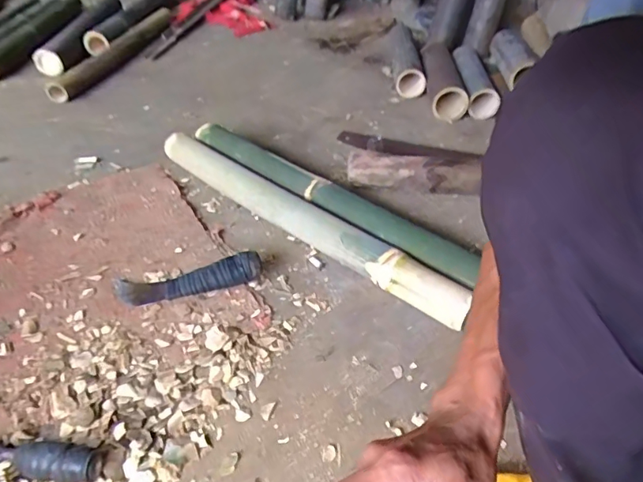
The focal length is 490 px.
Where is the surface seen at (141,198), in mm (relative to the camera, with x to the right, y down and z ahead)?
(-314, -74, 858)

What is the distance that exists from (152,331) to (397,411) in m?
0.326

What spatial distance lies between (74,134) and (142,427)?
73.2 centimetres

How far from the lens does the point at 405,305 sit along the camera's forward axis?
678mm

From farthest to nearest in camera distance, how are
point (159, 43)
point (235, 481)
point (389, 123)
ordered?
point (159, 43) > point (389, 123) > point (235, 481)

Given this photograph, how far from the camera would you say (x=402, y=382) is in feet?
1.949

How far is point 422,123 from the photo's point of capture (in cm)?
104.6

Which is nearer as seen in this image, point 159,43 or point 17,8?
point 159,43

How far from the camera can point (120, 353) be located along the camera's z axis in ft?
1.994

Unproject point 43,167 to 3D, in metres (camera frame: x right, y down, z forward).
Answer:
(-0.542, -0.142, 0.955)

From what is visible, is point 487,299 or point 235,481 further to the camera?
point 235,481

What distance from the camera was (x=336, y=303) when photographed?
685 mm

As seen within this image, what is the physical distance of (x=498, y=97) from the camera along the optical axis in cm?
104.4

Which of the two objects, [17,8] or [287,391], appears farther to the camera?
[17,8]

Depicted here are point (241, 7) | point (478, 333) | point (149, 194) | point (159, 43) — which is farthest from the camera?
point (241, 7)

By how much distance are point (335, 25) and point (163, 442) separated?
4.108 ft

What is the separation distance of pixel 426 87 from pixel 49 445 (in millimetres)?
974

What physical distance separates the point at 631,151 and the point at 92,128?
3.584 feet

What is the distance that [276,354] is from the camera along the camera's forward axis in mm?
619

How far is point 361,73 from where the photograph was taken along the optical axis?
124.9 cm

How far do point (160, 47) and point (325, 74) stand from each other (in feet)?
1.503

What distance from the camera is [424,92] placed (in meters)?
1.115

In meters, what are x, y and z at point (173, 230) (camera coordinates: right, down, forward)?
(-0.239, -0.017, 0.791)
